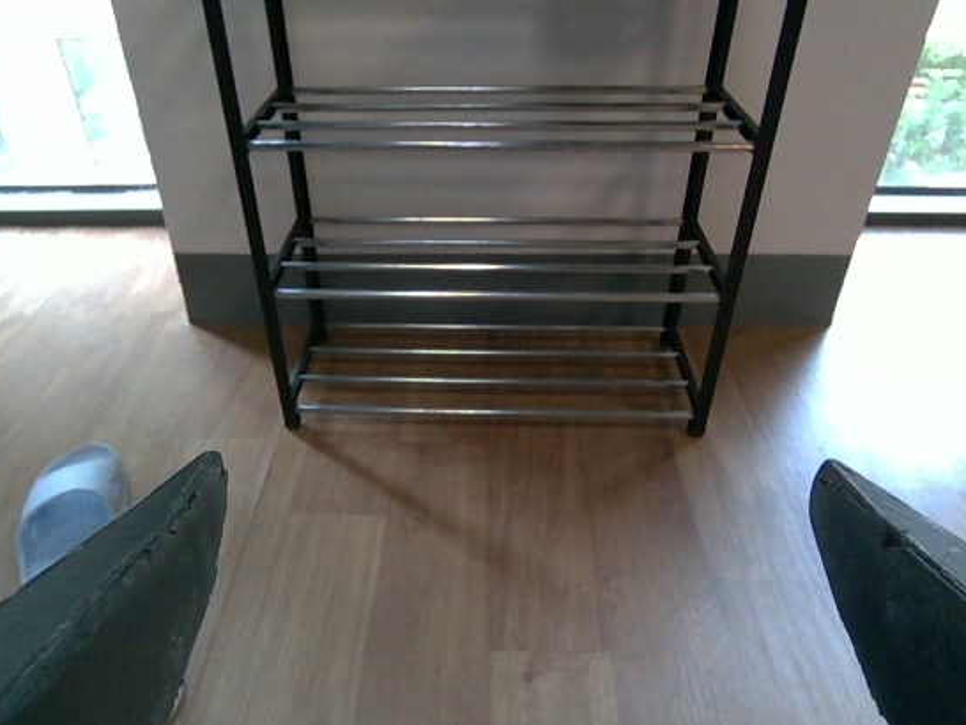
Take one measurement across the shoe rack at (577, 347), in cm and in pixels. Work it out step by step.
Real size ≈ 50.0 cm
Edges: (232, 160), (768, 160)
Apparent size = 768 - 232 = 536 px
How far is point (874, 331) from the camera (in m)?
1.04
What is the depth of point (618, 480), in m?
0.79
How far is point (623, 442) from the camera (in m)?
0.84
